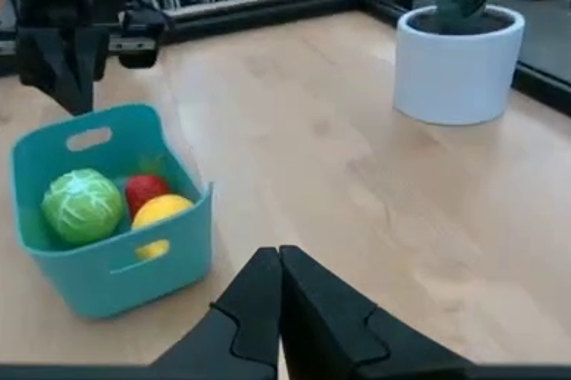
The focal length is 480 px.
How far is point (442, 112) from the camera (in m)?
0.388
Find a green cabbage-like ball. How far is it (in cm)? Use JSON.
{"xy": [82, 203], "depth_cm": 29.4}
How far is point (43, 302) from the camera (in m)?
0.283
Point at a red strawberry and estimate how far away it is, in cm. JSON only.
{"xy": [147, 187], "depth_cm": 31.8}
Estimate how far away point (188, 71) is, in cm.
56.3
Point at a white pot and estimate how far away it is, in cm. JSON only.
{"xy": [454, 72], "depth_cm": 36.8}
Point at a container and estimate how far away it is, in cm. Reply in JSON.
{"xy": [104, 282], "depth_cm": 24.2}
